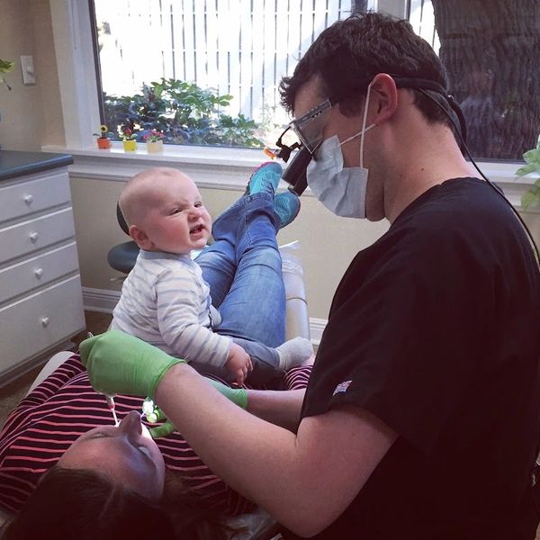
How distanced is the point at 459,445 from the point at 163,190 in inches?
36.0

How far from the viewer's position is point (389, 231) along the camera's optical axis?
0.78 metres

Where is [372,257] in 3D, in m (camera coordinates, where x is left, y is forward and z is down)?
(-0.13, 0.78, -0.02)

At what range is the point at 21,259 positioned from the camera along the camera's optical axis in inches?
92.7

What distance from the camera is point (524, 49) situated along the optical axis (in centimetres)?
231

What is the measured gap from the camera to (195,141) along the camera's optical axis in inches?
117

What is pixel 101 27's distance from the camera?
116 inches

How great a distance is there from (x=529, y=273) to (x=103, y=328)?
2.53 m

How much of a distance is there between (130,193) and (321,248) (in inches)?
55.1

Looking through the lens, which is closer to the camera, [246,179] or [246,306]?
[246,306]

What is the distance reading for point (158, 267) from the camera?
54.1 inches

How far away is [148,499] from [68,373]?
0.57m

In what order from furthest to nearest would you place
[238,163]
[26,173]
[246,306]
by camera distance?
[238,163] > [26,173] > [246,306]

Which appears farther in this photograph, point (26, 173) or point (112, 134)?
point (112, 134)

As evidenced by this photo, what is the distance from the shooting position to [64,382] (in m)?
1.31

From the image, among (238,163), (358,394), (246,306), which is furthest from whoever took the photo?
(238,163)

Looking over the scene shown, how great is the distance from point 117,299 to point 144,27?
136cm

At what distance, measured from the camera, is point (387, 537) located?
0.82m

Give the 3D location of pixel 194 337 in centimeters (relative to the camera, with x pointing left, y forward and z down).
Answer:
(16, 131, 15)

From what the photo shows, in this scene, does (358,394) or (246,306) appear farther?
(246,306)

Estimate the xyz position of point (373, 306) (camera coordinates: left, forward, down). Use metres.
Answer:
(-0.12, 0.71, 0.04)

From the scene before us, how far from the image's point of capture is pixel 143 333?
1.40m

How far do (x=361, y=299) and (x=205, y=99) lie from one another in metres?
2.36
